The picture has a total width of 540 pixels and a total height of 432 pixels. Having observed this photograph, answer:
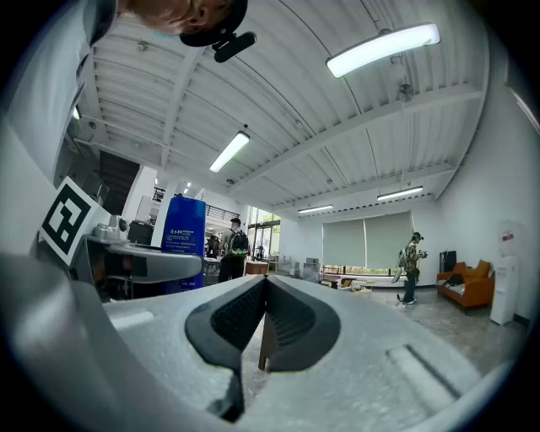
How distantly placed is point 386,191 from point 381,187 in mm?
815

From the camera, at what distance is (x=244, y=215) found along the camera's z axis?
23.099 feet

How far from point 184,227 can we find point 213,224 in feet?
21.716

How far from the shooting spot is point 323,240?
16.382 ft

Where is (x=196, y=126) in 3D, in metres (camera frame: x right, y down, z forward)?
(-1.163, -1.368, 1.652)

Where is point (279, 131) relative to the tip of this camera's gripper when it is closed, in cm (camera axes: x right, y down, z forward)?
(16.1, -126.5, 162.6)

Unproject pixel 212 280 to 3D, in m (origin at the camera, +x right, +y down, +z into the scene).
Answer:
(-1.425, 1.705, 2.826)

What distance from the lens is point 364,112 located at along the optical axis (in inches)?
45.98

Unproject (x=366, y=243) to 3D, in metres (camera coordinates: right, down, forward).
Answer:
(3.426, 1.104, 3.834)

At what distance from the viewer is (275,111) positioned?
1432 millimetres

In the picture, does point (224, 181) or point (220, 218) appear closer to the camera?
point (224, 181)

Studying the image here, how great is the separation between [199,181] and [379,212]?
558.5 centimetres

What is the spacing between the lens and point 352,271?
394.2 centimetres

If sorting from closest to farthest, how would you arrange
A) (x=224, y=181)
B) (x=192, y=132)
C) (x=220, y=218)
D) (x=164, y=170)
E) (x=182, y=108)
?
(x=182, y=108) → (x=192, y=132) → (x=164, y=170) → (x=224, y=181) → (x=220, y=218)

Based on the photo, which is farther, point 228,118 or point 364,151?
point 364,151

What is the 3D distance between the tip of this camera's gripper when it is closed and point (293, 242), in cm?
590.4

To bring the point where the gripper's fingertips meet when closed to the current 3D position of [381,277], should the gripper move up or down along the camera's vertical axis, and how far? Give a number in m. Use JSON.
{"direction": "down", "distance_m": 2.079}

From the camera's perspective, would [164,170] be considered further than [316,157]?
Yes

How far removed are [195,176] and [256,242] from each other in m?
4.487

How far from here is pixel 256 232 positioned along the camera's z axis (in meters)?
6.590

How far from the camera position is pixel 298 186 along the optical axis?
320.1cm

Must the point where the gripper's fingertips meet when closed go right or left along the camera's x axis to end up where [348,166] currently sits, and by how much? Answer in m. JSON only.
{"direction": "right", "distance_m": 1.590}

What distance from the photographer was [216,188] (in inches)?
131.00

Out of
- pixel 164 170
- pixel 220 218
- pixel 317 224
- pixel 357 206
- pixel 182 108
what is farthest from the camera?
pixel 220 218

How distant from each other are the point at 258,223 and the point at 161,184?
5.512 m

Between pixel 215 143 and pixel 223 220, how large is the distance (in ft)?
16.299

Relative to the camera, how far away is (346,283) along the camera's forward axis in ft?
10.832
